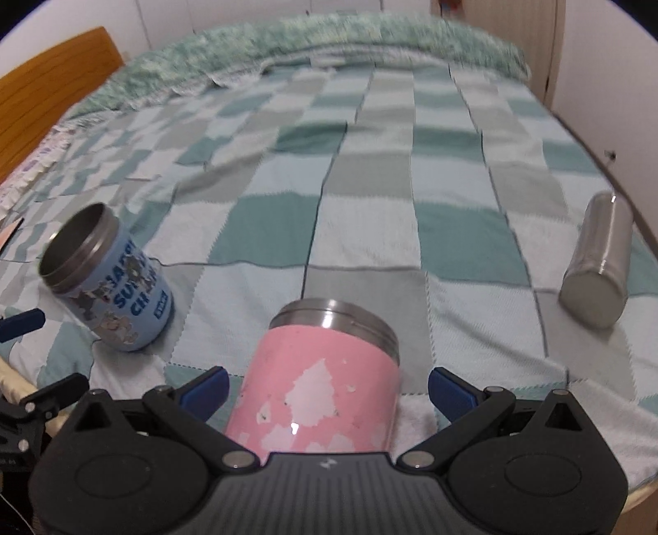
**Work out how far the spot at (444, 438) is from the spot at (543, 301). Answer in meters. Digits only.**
0.219

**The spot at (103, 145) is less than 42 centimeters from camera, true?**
No.

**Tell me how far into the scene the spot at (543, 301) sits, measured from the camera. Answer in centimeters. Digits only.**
21.8

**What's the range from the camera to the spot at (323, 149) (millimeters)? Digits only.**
392

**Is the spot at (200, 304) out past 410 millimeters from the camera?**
No.

